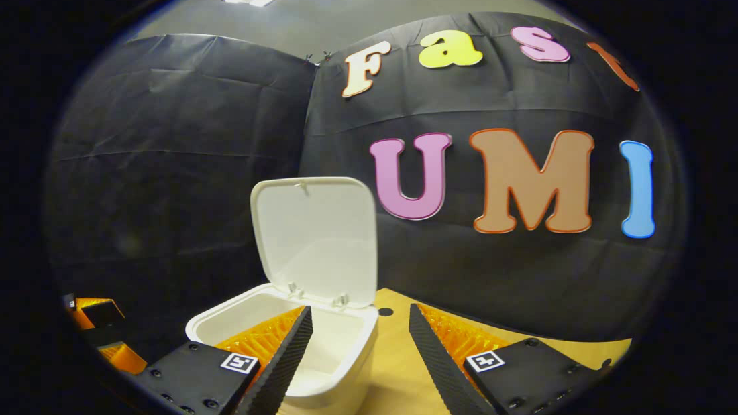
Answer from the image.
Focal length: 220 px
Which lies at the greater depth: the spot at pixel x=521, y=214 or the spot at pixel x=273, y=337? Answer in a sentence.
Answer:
Of the spot at pixel x=521, y=214 and the spot at pixel x=273, y=337, the one farther from the camera is the spot at pixel x=521, y=214.
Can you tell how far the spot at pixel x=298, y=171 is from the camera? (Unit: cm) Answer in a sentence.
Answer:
The camera is separated from the spot at pixel x=298, y=171 by 109.9 centimeters.
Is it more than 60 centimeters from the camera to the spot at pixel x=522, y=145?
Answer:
no
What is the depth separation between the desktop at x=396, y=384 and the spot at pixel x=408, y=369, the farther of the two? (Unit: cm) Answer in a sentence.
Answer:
The camera's distance to the spot at pixel x=408, y=369 is greater than its distance to the desktop at x=396, y=384 by 4.4 centimeters.
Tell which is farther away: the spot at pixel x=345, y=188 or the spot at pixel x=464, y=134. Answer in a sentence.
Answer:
Between the spot at pixel x=345, y=188 and the spot at pixel x=464, y=134, the greater distance from the camera belongs to the spot at pixel x=464, y=134.
